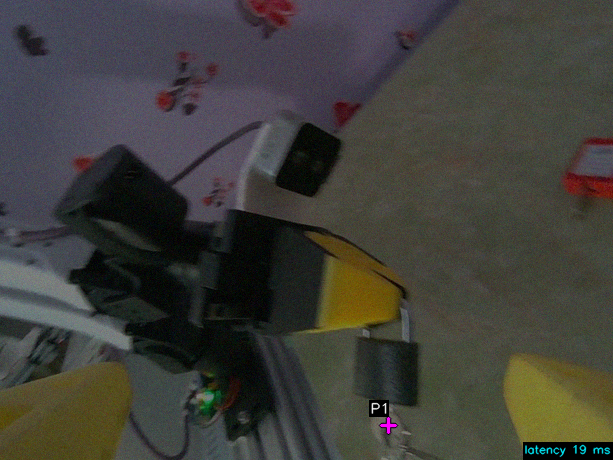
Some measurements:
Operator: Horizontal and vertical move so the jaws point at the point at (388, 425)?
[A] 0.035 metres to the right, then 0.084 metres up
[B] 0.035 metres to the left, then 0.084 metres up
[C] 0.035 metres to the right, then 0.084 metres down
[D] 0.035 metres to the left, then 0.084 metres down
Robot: [C] 0.035 metres to the right, then 0.084 metres down
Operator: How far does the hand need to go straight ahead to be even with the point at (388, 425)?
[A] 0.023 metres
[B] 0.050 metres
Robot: [B] 0.050 metres
